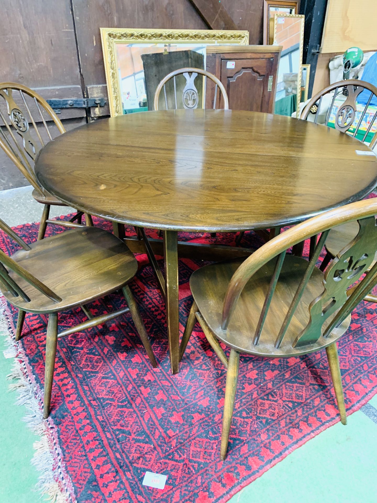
### Tell me which of the framed mirror at (153, 60) and the chair leg at (229, 399) sits nearer to the lens.
chair leg

### The ornate gold picture frame at (154, 40) or pixel (98, 376), farther from camera?
ornate gold picture frame at (154, 40)

### Which lies at the greater depth: pixel (154, 207) or pixel (12, 358)?
pixel (12, 358)

### Would you say pixel (44, 418) lies more than 0.6 m from where the camera is?
Yes.

### how far is the framed mirror at (153, 60) from the chair leg at (229, 399) in real life
Answer in m. Number only.
2.47

### Measure the ornate gold picture frame at (154, 40) to pixel (98, 376), straight line. Answer in m. Number only.
2.37

